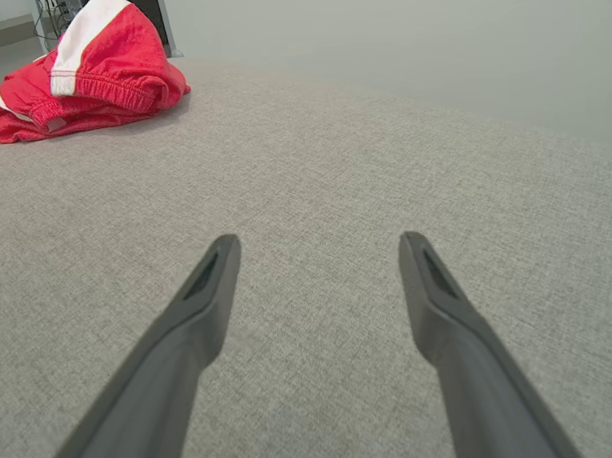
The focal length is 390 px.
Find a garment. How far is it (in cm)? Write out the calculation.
Position in the image: (86, 70)
Opposite edges: (38, 140), (156, 29)
Size in pixels = √((156 - 38)² + (140 - 29)²) = 162 px
Actual size ≈ 13.6 cm
Distance = focal length × actual size / size in pixels = 390 × 13.6 / 162 = 32.7 cm
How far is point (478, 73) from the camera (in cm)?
52.9
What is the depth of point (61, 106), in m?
0.316
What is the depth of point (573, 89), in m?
0.471
